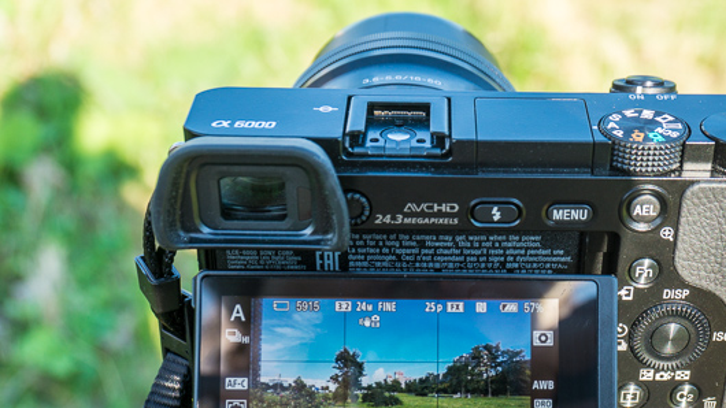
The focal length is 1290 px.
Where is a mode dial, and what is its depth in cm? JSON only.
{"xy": [645, 140], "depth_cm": 24.5}
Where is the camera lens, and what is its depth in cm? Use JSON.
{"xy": [404, 58], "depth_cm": 28.6}
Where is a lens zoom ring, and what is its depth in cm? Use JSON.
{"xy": [406, 43], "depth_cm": 29.1}
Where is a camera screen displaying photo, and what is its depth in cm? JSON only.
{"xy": [402, 393], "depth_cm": 24.9}
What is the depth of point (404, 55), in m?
0.286
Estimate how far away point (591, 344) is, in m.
0.252
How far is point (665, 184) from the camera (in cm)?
24.9
